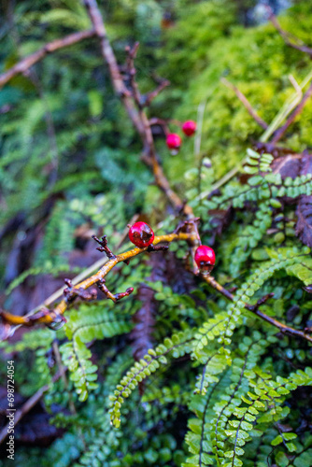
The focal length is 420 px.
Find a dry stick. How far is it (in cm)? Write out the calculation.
Location: (245, 103)
Edges: (223, 77), (266, 128)
Size in pixels = √((266 − 223)² + (128 − 77)²) = 67 px
Actual size ≈ 3.9 cm
Depth = focal length × actual size ÷ size in pixels = 420 × 3.9 ÷ 67 = 24.4 cm
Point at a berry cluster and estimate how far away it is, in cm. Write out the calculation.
Location: (177, 139)
Edges: (169, 148), (194, 121)
Size in pixels = √((194 − 169)² + (148 − 121)²) = 37 px
Actual size ≈ 2.1 cm
Depth = focal length × actual size ÷ size in pixels = 420 × 2.1 ÷ 37 = 23.8 cm
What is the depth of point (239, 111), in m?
0.25
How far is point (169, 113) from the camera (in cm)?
33.4
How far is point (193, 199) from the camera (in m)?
0.21
